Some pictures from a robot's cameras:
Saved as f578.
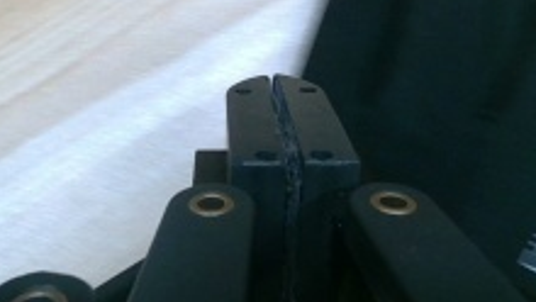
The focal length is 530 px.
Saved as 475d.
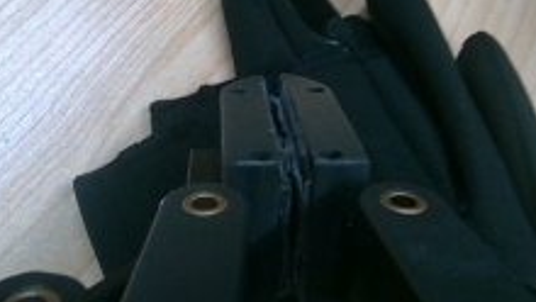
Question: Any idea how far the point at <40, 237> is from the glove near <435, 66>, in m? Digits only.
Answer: 0.108

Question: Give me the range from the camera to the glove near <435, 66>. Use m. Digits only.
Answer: 0.145

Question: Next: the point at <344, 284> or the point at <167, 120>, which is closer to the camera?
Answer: point at <344, 284>

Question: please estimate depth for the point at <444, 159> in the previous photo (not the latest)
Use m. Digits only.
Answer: 0.126

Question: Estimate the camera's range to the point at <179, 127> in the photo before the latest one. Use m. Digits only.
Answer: 0.140

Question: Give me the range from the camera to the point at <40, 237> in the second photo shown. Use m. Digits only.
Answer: 0.112

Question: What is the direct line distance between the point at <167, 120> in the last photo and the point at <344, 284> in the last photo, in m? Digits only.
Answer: 0.059

